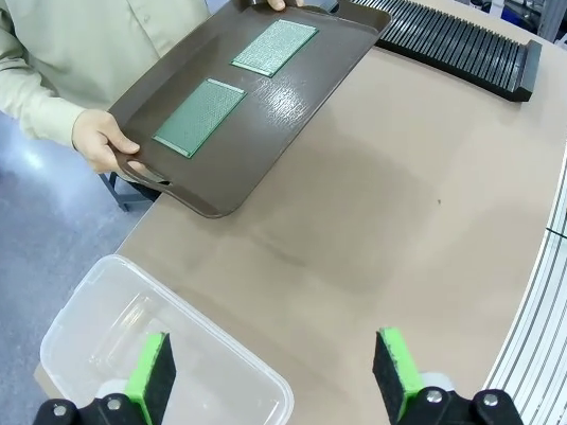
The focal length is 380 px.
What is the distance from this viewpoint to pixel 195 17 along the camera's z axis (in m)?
0.62

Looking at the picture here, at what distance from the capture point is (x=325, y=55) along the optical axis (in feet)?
1.64

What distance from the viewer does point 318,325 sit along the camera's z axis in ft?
1.68

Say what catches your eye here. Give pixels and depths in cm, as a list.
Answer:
- PCBs (200, 117): 49.2 cm

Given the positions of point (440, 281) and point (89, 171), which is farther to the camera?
point (89, 171)

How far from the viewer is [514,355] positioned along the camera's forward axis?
1.850ft

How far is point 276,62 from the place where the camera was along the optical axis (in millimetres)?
512

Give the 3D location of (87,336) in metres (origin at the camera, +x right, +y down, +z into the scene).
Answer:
(-0.298, 0.188, 0.508)

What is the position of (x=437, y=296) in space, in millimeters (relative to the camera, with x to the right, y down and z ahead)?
(219, 118, 507)

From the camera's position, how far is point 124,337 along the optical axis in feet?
1.77

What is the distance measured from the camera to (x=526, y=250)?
0.51m

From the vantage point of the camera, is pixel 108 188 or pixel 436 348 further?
pixel 108 188

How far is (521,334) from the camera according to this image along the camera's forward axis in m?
0.58

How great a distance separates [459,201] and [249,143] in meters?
0.34

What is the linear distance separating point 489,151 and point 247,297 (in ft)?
1.55

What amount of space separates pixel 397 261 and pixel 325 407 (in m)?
0.23

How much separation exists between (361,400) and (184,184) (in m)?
0.36

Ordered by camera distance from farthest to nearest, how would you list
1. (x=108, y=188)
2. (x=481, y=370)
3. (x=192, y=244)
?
(x=108, y=188) > (x=192, y=244) > (x=481, y=370)
